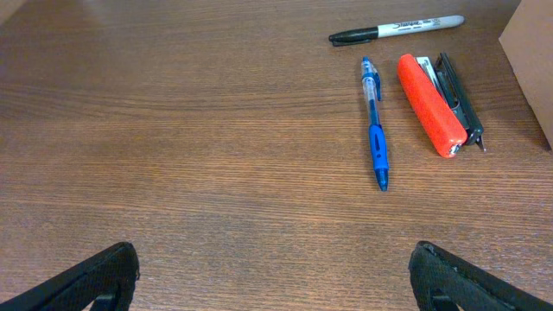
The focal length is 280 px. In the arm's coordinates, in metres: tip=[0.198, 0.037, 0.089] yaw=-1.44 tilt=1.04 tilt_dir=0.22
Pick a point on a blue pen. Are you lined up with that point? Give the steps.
Blue pen: pixel (371, 78)
Spot straight below the gripper: (300, 294)
Gap right in the picture ≈ 0.075 m
Gap up in the picture ≈ 0.179 m
Picture right, in the arm's axes = (cos(yaw), sin(yaw)) = (cos(-1.44), sin(-1.44)) = (0.130, -0.991)
Picture up, in the arm's axes = (-sin(yaw), cos(yaw)) = (0.991, 0.130)
Move = gap right * picture right + gap up * picture up = 0.075 * (0.130, -0.991) + 0.179 * (0.991, 0.130) = (0.187, -0.051) m
Target = tip + move = (0.198, 0.037) + (0.187, -0.051) = (0.385, -0.014) m
Distance to move = sqrt(0.187^2 + (-0.051)^2) = 0.194 m
Lined up (within 0.02 m)? 0.194 >= 0.02, so no
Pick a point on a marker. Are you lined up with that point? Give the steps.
Marker: pixel (358, 35)
Spot straight below the gripper: (300, 294)
Gap right in the picture ≈ 0.073 m
Gap up in the picture ≈ 0.245 m
Picture right, in the arm's axes = (cos(yaw), sin(yaw)) = (cos(-1.44), sin(-1.44)) = (0.130, -0.991)
Picture up, in the arm's axes = (-sin(yaw), cos(yaw)) = (0.991, 0.130)
Move = gap right * picture right + gap up * picture up = 0.073 * (0.130, -0.991) + 0.245 * (0.991, 0.130) = (0.252, -0.040) m
Target = tip + move = (0.198, 0.037) + (0.252, -0.040) = (0.450, -0.003) m
Distance to move = sqrt(0.252^2 + (-0.040)^2) = 0.255 m
Lined up (within 0.02 m)? 0.255 >= 0.02, so no
